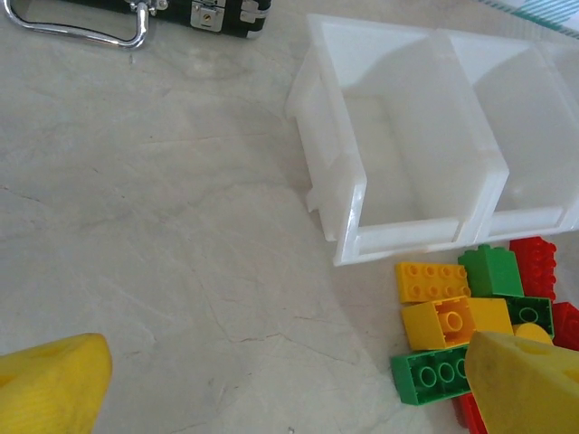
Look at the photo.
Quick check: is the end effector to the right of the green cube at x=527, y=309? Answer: No.
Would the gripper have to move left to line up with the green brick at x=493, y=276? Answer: No.
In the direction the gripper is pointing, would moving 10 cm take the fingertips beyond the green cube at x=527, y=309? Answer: No.
